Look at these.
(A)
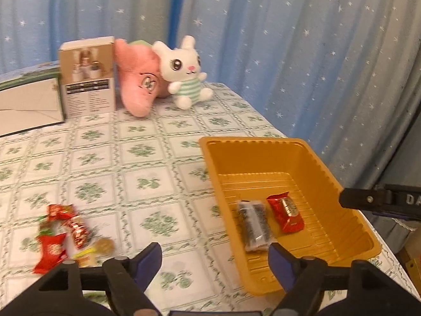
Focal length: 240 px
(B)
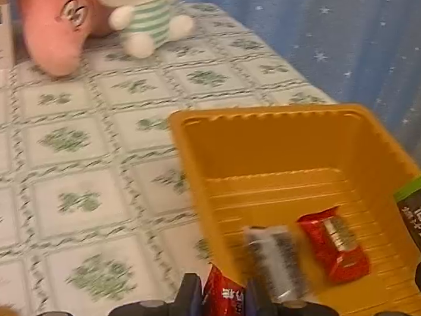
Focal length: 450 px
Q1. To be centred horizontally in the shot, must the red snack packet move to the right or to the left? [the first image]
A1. left

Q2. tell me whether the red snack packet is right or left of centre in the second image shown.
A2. right

